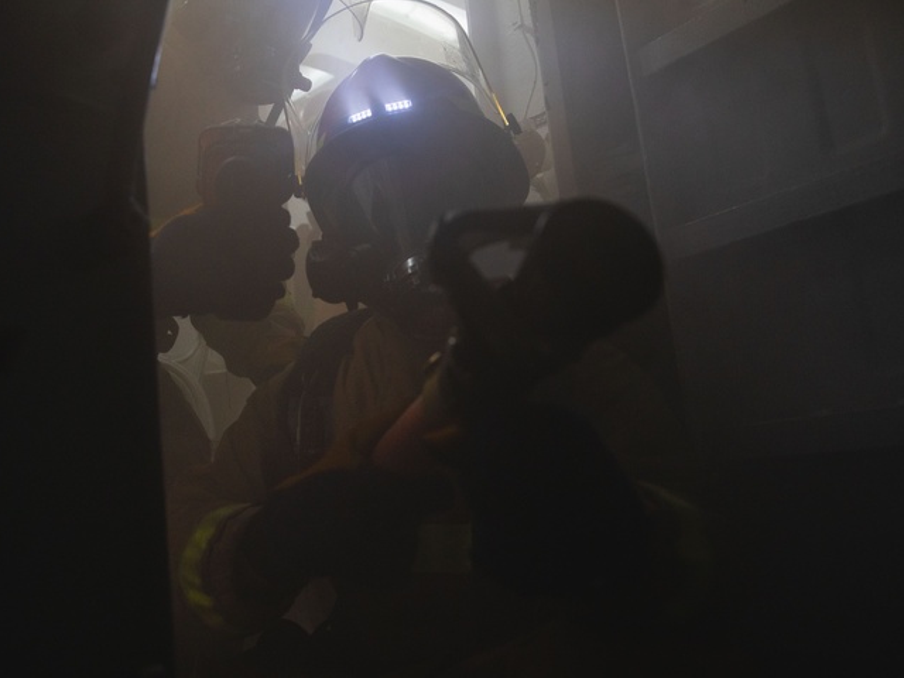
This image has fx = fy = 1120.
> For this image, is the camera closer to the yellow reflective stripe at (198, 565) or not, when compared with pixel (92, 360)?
No
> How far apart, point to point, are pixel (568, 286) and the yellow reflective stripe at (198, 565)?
Around 620 millimetres, point to point.
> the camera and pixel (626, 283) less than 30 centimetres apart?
No
